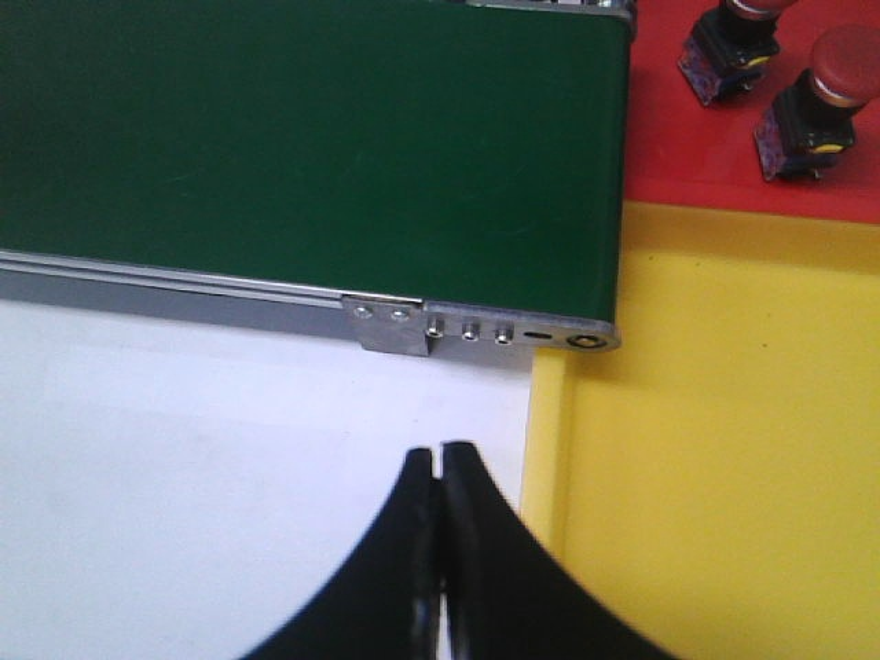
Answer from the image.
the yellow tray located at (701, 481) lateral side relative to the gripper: Right
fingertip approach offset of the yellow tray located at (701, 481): 16.5 cm
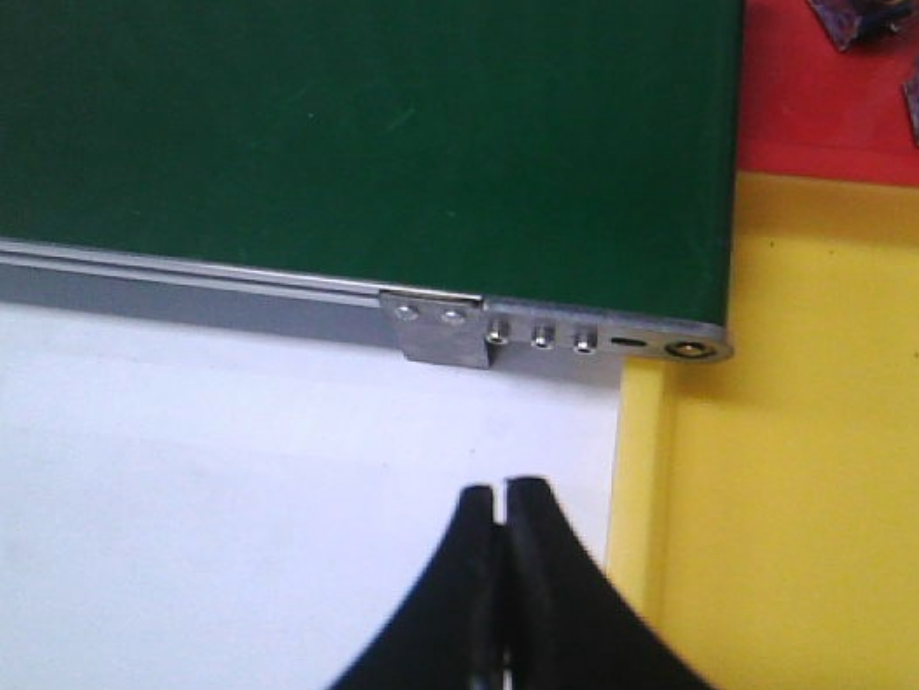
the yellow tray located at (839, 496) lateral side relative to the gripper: Right
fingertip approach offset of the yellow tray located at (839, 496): 17.2 cm
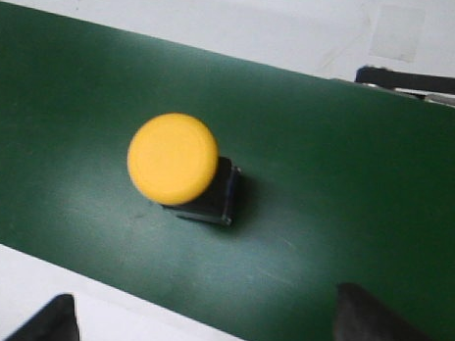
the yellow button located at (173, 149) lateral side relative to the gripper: Left
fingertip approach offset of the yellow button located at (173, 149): 7.8 cm
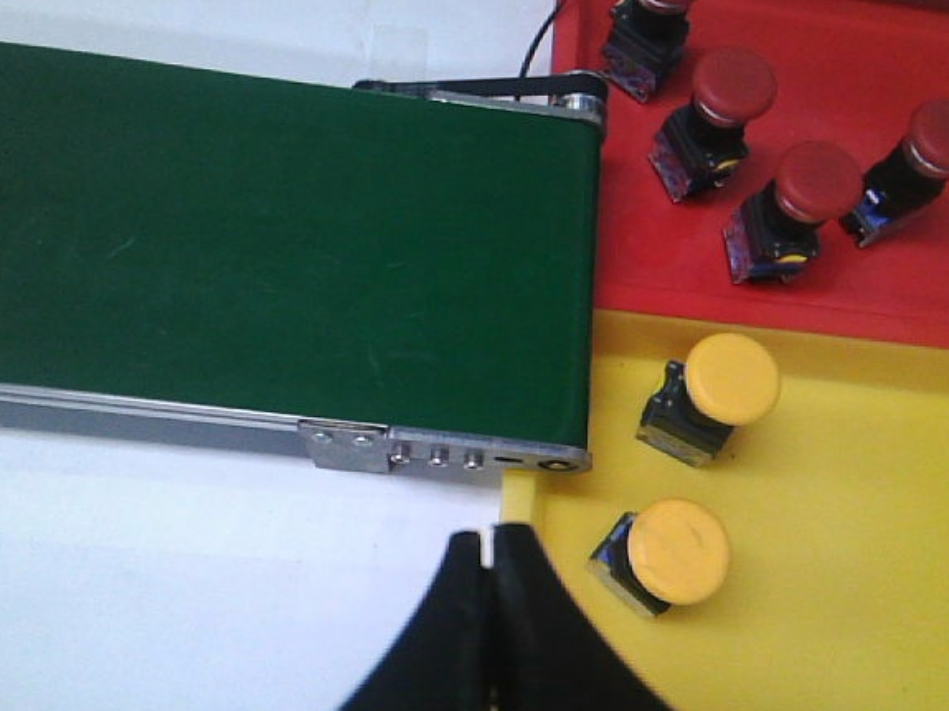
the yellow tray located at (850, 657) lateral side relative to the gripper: Right
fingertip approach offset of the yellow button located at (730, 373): 20.1 cm
